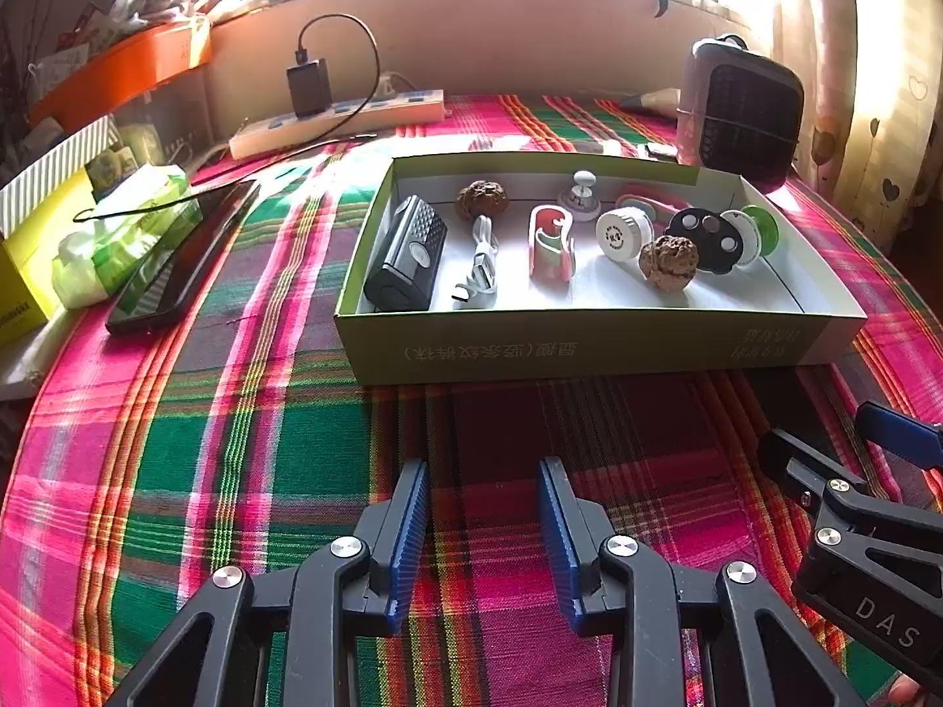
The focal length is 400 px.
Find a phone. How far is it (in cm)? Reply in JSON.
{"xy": [168, 276], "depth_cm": 21.4}
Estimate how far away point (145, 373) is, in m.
0.159
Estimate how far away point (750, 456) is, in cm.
13.0
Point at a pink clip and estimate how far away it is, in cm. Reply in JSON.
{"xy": [553, 255], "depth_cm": 18.7}
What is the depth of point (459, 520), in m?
0.120
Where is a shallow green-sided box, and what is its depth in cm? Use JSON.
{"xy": [639, 338], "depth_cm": 13.5}
